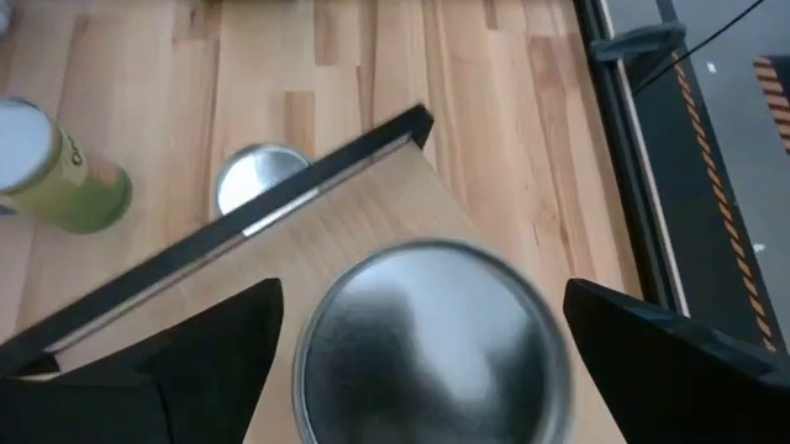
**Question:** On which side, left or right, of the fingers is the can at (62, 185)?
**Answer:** left

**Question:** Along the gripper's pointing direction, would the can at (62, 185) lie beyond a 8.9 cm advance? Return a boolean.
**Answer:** true

